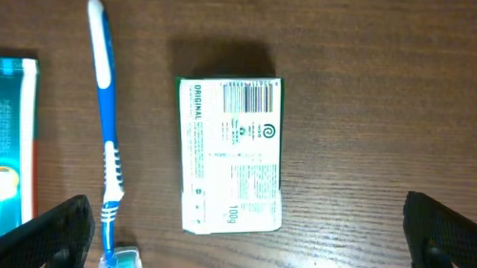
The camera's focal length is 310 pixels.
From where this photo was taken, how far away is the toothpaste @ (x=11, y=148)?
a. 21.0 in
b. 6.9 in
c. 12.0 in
b
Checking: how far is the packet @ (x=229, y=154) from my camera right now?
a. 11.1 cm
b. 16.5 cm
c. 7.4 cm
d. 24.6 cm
b
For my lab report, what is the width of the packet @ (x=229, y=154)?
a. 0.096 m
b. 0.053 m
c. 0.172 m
b
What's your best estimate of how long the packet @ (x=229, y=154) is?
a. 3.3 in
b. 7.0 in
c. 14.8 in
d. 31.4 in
a
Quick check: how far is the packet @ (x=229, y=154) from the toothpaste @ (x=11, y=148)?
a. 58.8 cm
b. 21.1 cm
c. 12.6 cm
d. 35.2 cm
c
